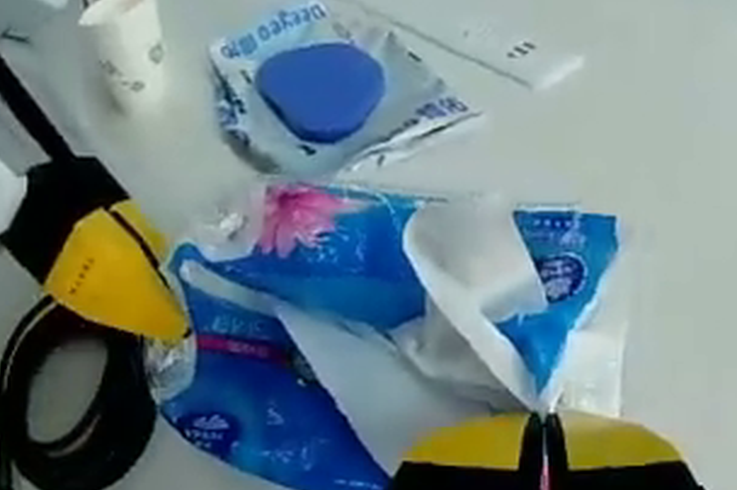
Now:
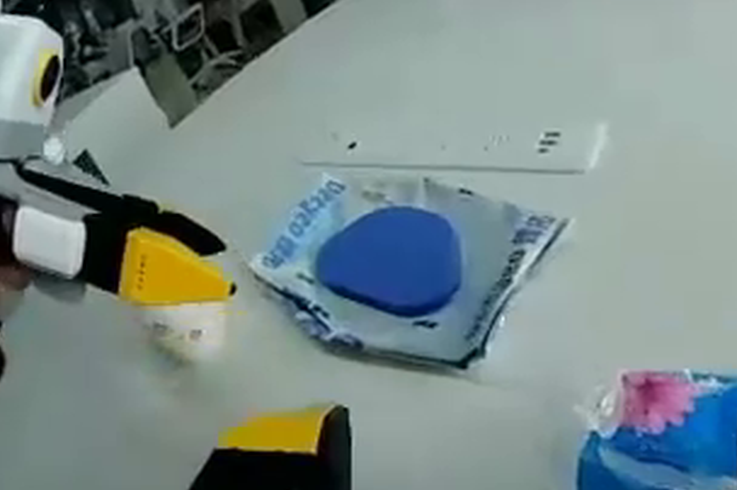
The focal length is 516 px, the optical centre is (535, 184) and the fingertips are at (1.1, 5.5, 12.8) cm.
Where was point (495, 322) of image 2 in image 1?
[349, 168]
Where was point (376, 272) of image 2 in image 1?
[298, 92]
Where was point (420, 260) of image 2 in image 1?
[338, 97]
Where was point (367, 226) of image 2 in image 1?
[319, 53]
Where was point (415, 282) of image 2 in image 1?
[322, 113]
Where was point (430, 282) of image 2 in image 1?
[333, 117]
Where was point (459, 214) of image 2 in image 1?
[397, 73]
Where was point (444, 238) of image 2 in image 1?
[371, 87]
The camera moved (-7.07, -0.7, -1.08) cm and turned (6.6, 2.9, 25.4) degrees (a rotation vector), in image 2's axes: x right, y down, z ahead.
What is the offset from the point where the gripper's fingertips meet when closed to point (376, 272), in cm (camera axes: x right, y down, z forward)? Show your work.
In image 1: (298, 92)
Lens distortion: too large to triangulate
Estimated depth ≈ 30.3 cm
Right of the camera ≈ -9.8 cm
Down from the camera ≈ 5.4 cm
From the fingertips = (right, down, depth) − fingertips = (-9.8, 5.4, 30.3) − (1.1, 5.5, 12.8) = (-10.9, -0.1, 17.5) cm
If I closed now, would that point be between the fingertips? no
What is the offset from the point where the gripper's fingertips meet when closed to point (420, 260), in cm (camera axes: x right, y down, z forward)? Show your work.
In image 1: (338, 97)
Lens distortion: too large to triangulate
Estimated depth ≈ 30.2 cm
Right of the camera ≈ -6.9 cm
Down from the camera ≈ 4.5 cm
From the fingertips = (right, down, depth) − fingertips = (-6.9, 4.5, 30.2) − (1.1, 5.5, 12.8) = (-8.0, -1.0, 17.4) cm
If I closed now, would that point be between the fingertips? no
